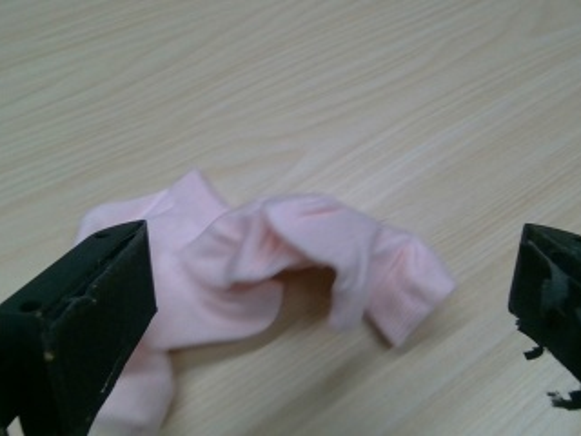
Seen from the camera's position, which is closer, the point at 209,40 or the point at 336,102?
the point at 336,102

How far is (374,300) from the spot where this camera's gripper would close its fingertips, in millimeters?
60

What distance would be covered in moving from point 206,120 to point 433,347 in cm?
16.8

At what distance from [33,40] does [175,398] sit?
25.9 cm

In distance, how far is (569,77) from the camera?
249 millimetres

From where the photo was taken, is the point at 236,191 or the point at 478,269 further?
the point at 236,191

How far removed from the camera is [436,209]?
0.646 ft

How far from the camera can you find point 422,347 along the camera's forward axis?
0.161 m

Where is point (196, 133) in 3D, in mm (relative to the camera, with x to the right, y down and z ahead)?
(-53, -48, 224)

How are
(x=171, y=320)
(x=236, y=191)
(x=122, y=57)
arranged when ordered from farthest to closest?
(x=122, y=57)
(x=236, y=191)
(x=171, y=320)

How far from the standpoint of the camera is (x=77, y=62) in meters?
0.257

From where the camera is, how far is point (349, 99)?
9.40 inches

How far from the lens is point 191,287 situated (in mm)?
164

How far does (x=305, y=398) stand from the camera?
15.2 centimetres

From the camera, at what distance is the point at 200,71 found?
0.828 ft

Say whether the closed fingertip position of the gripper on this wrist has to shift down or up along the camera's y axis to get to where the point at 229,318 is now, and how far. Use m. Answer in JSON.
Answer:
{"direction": "down", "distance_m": 0.034}

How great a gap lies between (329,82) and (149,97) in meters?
0.111

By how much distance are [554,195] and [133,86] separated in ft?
0.816

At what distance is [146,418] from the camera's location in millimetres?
149

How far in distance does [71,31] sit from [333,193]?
22.3 centimetres

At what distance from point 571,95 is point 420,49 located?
0.097 metres

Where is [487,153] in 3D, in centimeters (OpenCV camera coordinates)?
(10.9, -3.6, 21.6)

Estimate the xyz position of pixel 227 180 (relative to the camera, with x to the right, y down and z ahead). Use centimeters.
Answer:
(-3.3, -1.9, 20.7)

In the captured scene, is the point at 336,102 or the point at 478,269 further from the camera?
the point at 336,102

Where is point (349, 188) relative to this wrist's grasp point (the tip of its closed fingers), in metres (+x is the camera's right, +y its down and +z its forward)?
(0.019, -0.023, 0.090)

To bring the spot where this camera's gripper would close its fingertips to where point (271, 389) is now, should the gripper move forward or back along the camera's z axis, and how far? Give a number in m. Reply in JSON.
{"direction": "forward", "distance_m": 0.041}

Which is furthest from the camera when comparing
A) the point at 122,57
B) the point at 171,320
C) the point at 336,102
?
the point at 122,57
